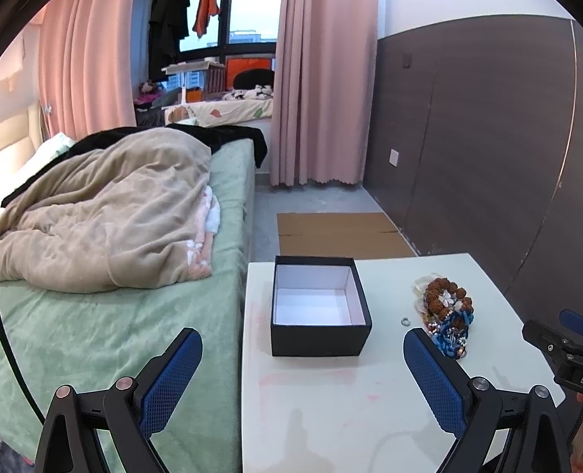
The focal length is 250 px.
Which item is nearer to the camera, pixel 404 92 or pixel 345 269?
pixel 345 269

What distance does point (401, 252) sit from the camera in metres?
1.162

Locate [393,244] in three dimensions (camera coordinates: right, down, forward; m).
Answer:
(0.525, 0.034, 1.222)

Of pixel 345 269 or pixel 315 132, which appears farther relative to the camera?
pixel 315 132

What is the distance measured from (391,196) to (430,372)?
147.9 cm

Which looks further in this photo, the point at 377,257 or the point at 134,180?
the point at 377,257

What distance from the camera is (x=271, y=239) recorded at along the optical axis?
124.6 centimetres

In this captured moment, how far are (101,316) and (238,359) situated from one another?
0.725 ft

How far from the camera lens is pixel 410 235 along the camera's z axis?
1214 millimetres

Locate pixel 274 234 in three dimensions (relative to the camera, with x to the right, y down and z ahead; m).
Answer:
(-0.087, -0.008, 1.278)

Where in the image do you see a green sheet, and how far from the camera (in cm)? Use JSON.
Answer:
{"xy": [95, 341], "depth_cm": 24.1}

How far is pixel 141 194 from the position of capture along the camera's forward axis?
46.1 centimetres

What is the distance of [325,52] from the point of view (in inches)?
49.21

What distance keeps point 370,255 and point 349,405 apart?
3.222 ft

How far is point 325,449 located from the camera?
16.7 centimetres

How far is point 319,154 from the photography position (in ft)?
5.353

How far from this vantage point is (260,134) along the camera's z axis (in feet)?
4.275

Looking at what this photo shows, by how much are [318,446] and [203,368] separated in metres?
0.149
